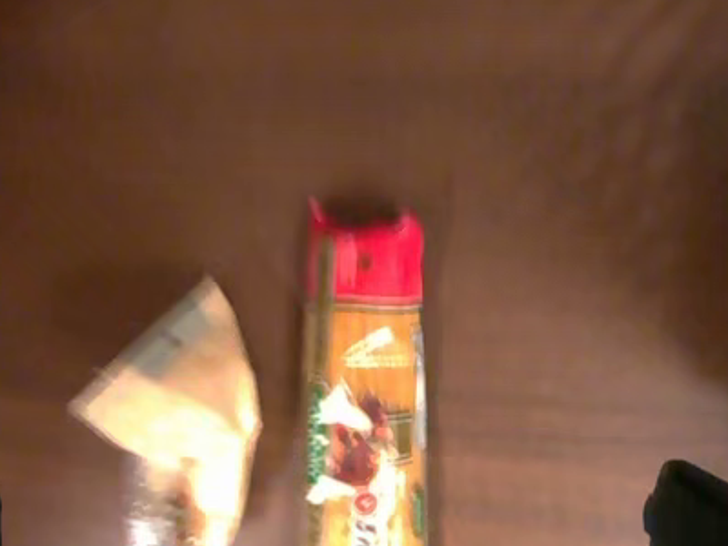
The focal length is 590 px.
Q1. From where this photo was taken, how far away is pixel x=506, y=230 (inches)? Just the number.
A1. 16.0

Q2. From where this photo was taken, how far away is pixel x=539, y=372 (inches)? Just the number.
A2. 15.7

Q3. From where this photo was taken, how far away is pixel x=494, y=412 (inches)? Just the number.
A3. 15.8

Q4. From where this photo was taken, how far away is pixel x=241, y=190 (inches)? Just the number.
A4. 17.0

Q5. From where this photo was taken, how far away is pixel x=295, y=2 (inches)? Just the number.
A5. 17.0

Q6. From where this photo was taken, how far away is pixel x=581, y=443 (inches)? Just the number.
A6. 15.5

